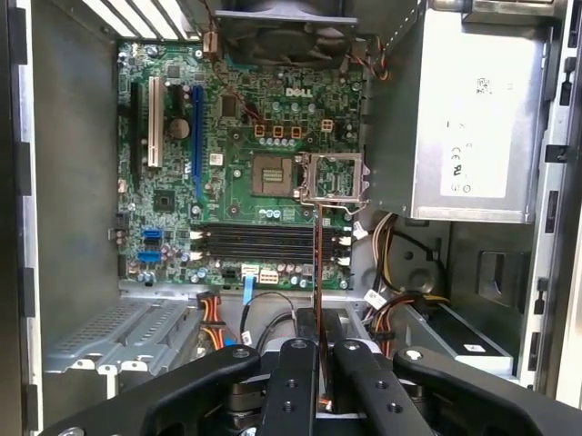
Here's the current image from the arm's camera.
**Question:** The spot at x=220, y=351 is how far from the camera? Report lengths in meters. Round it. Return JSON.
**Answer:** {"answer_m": 0.11}

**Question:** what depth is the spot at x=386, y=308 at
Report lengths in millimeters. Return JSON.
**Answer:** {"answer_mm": 354}

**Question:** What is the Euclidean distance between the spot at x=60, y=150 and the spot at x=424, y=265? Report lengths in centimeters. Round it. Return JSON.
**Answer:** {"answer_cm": 36}

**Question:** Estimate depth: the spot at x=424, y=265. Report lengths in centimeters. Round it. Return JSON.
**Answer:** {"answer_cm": 39}

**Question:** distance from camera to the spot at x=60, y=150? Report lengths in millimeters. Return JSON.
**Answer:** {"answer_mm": 278}

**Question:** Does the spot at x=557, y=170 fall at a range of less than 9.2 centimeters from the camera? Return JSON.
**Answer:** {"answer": false}

